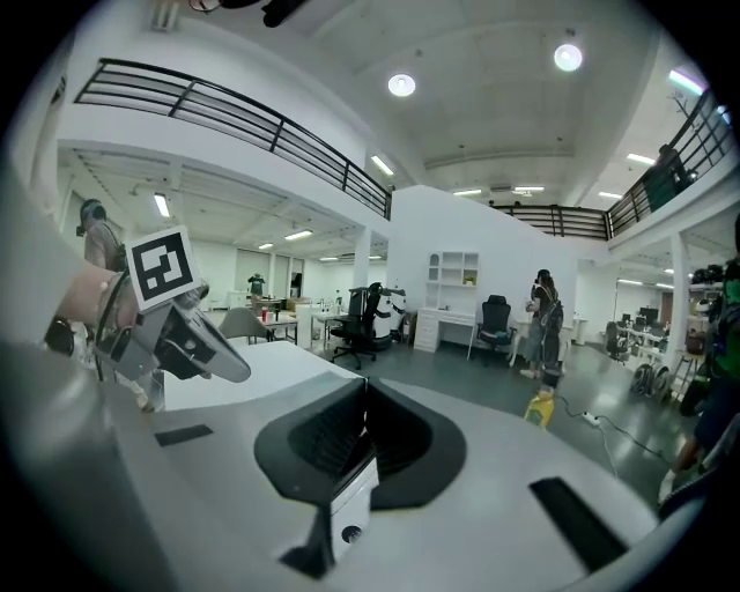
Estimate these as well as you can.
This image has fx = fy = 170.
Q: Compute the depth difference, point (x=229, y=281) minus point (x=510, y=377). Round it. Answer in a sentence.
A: The range offset of point (x=229, y=281) beyond point (x=510, y=377) is 343 cm.
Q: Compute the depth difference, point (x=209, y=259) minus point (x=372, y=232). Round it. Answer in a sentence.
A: The range offset of point (x=209, y=259) beyond point (x=372, y=232) is 94 cm.
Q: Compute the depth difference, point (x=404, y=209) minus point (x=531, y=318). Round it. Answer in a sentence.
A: The range offset of point (x=404, y=209) beyond point (x=531, y=318) is 186 cm.
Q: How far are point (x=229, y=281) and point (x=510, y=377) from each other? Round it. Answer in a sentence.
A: The direct distance between point (x=229, y=281) and point (x=510, y=377) works out to 805 cm.
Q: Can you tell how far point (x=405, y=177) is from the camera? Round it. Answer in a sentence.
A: The depth at point (x=405, y=177) is 519 cm.
